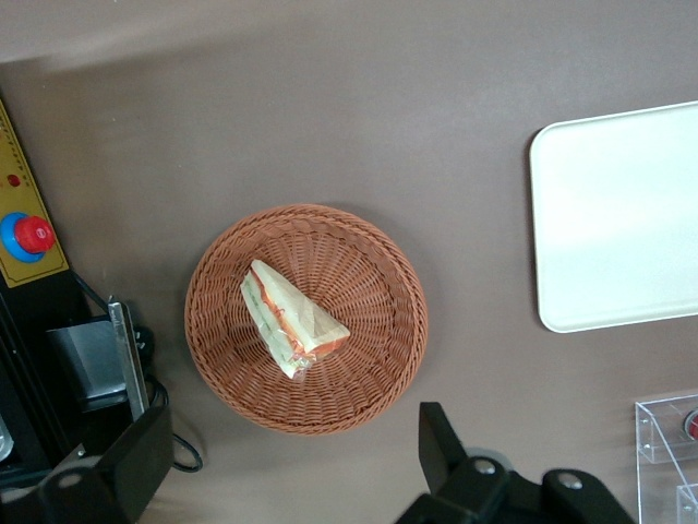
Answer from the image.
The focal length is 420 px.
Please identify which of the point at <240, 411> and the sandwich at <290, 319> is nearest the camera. sandwich at <290, 319>
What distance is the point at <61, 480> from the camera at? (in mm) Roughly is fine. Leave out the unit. 94
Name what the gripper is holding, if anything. Nothing
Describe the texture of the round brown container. Woven wicker
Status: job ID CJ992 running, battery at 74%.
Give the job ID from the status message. CJ992
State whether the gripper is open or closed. Open
